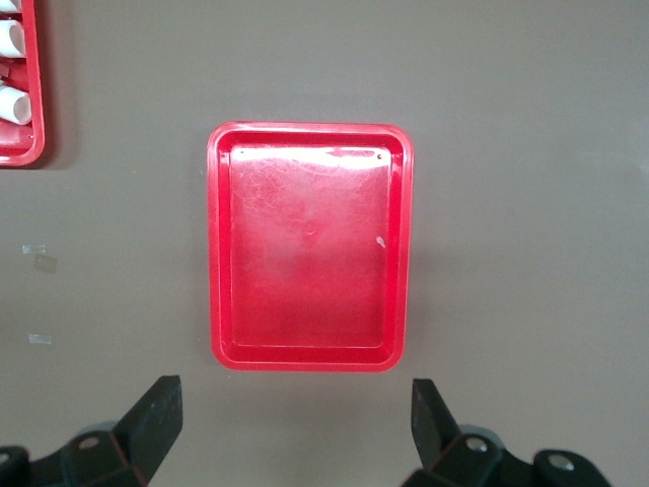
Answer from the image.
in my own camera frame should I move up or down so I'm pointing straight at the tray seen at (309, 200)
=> Up.
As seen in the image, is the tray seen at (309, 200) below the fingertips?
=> No.
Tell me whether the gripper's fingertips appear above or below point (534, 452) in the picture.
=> Above.
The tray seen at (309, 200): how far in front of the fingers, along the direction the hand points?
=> Roughly 38.7 cm.
